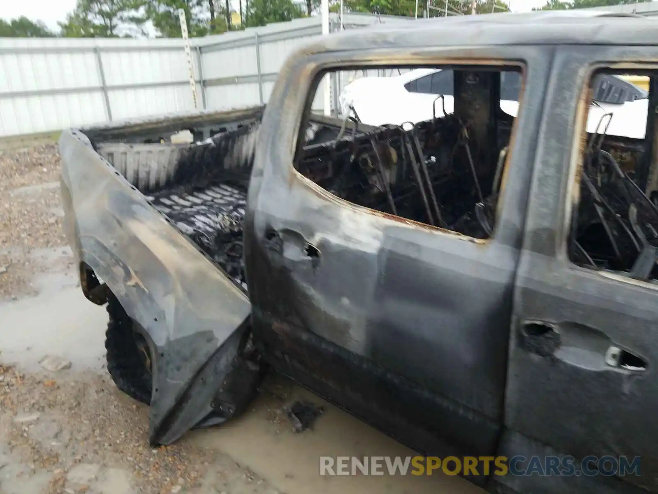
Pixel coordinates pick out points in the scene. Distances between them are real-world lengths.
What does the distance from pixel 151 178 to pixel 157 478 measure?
5.58ft

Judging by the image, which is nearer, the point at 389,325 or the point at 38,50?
the point at 389,325

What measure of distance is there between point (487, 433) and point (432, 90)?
5.65 metres

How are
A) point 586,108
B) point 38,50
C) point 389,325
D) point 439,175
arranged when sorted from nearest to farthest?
point 586,108 < point 389,325 < point 439,175 < point 38,50

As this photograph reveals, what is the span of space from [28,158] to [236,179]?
752 centimetres

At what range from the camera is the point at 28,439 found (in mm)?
2492

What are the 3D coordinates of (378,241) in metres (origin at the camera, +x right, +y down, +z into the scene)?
(0.16, -0.02, 1.63)

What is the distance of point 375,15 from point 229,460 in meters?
10.2

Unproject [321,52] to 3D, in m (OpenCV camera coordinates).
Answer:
(-0.03, -0.69, 1.81)

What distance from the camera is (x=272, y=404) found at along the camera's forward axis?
2.75 meters

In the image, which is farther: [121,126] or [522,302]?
[121,126]

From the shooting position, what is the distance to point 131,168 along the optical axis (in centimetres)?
295

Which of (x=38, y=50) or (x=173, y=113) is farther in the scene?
(x=38, y=50)

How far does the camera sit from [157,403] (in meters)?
2.22

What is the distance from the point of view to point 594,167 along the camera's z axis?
227cm

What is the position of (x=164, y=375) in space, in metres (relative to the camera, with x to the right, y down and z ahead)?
(-0.70, 0.54, 2.16)

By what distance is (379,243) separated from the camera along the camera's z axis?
1627 millimetres

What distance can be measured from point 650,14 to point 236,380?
7.97m

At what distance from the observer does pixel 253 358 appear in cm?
234

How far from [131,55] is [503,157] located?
476 inches

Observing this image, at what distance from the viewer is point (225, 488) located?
2.22 metres

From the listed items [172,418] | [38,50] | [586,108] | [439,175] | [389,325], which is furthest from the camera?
[38,50]

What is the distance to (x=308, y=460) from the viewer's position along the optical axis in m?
2.39
